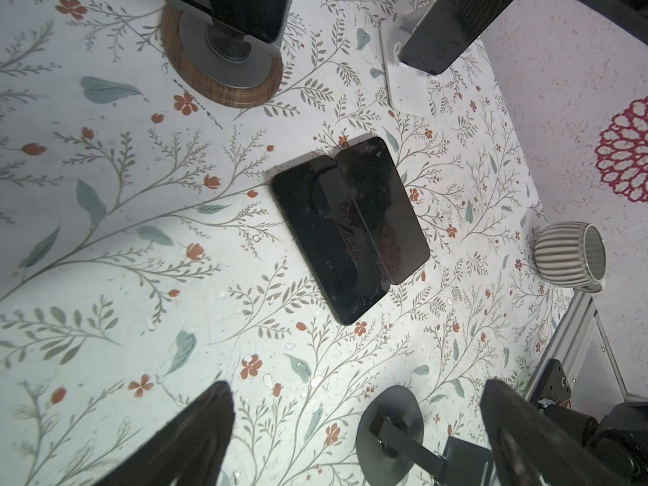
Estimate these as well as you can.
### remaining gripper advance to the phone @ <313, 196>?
18.4 centimeters.

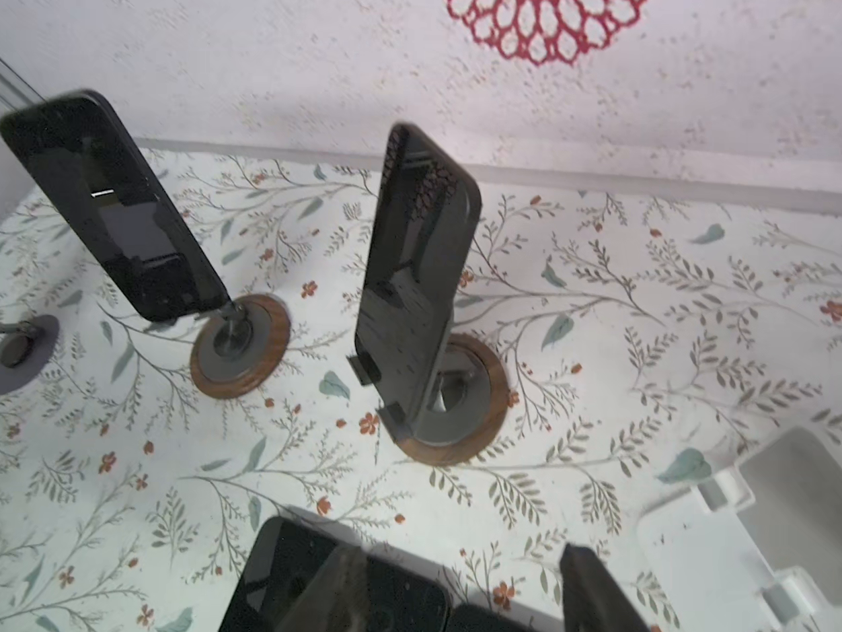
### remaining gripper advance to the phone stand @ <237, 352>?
26.9 centimeters.

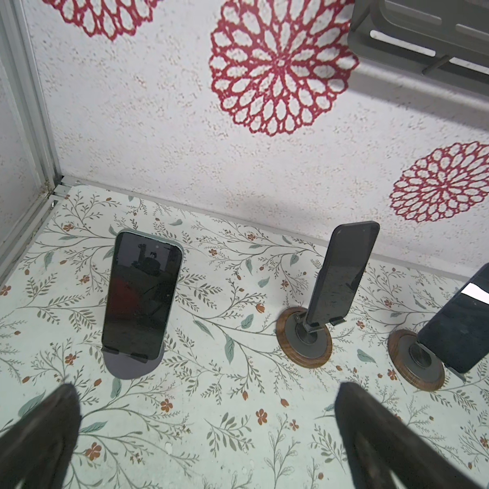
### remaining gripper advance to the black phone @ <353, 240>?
23.5 centimeters.

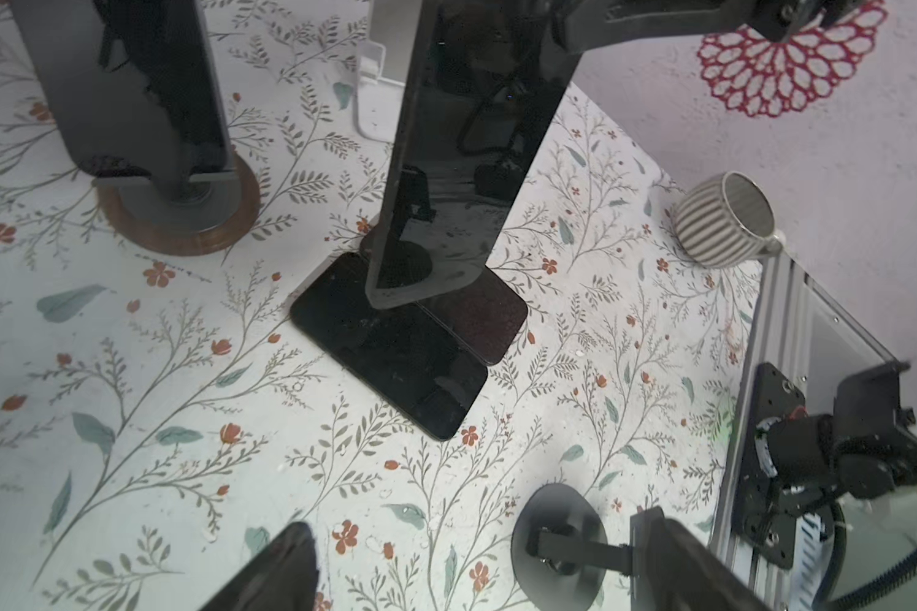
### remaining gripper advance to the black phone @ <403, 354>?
20.5 centimeters.

